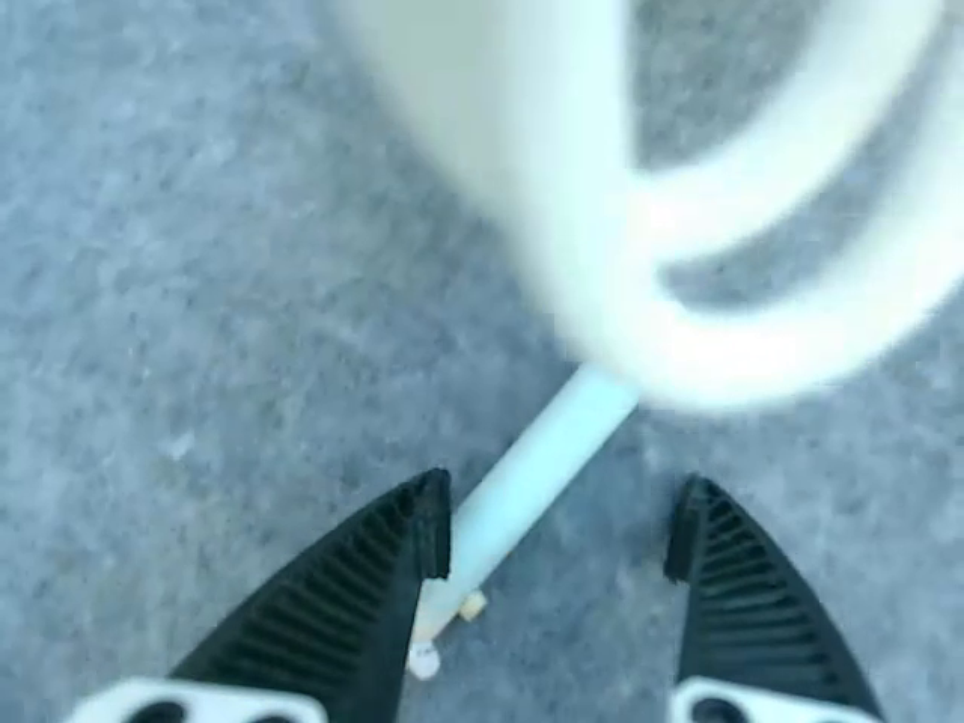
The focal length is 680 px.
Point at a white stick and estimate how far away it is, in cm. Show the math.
Position in the image: (594, 402)
Opposite edges: (482, 479), (534, 523)
Apparent size = √((534 − 482)² + (523 − 479)²) = 68 px
Real size ≈ 1.2 cm
Distance from the camera = focal length × real size ÷ apparent size = 680 × 1.2 ÷ 68 = 12.0 cm
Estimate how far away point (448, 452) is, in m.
0.134
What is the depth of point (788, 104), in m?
0.127
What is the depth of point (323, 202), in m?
0.148
